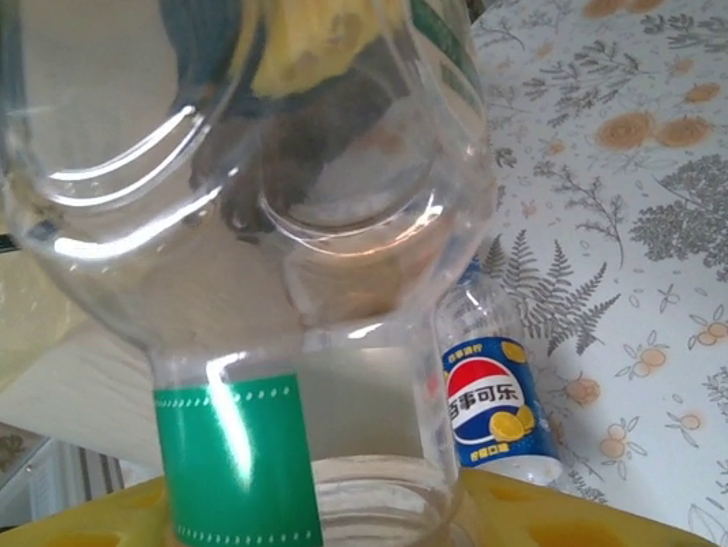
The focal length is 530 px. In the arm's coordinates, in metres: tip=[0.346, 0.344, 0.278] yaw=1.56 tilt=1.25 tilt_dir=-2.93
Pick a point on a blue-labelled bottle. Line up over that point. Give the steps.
Blue-labelled bottle: pixel (501, 427)
Where the gripper would land: (325, 494)
Error right in the picture ~ -0.011 m (measured in the arm's xy plane; from this camera angle, the point appears right of the landing spot)
Error up in the picture ~ 0.103 m
Picture right, in the arm's axes = (cos(yaw), sin(yaw)) = (cos(1.56), sin(1.56)) = (0.011, 1.000)
Picture up, in the arm's axes = (-sin(yaw), cos(yaw)) = (-1.000, 0.011)
Move = error right * picture right + error up * picture up = -0.011 * (0.011, 1.000) + 0.103 * (-1.000, 0.011) = (-0.103, -0.010) m
Goal = tip + move = (0.346, 0.344) + (-0.103, -0.010) = (0.243, 0.334) m
Distance to move = sqrt((-0.103)**2 + (-0.010)**2) = 0.103 m
Already lined up (within 0.02 m)? 0.103 >= 0.02, so no
